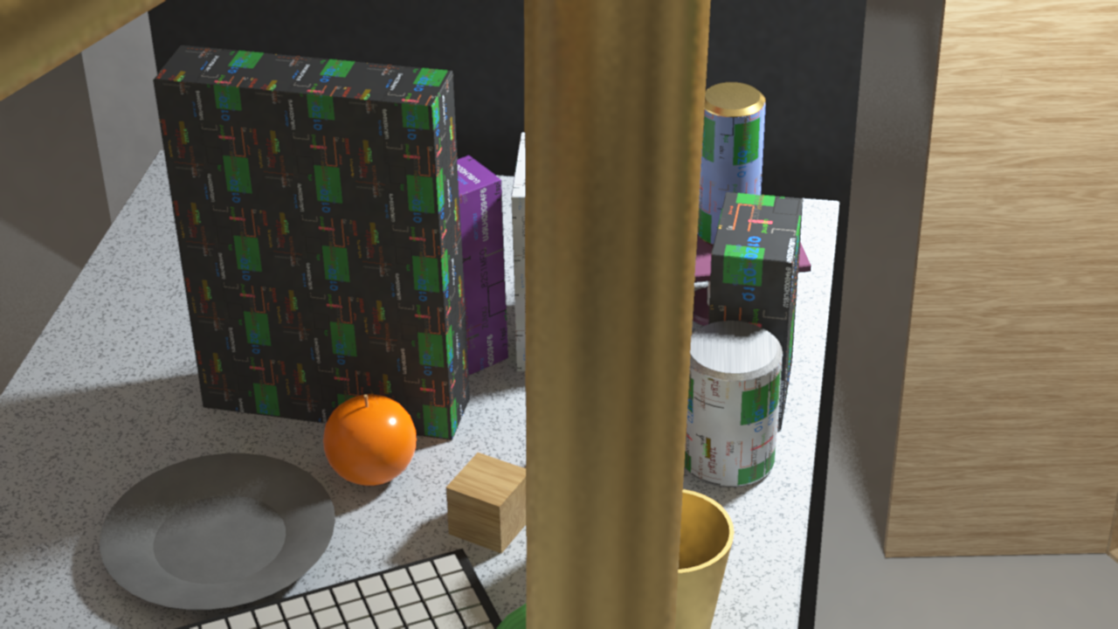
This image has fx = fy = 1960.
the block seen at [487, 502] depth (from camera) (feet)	4.7
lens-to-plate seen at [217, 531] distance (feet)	4.8
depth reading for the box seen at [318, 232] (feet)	4.8
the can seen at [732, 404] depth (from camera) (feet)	4.8
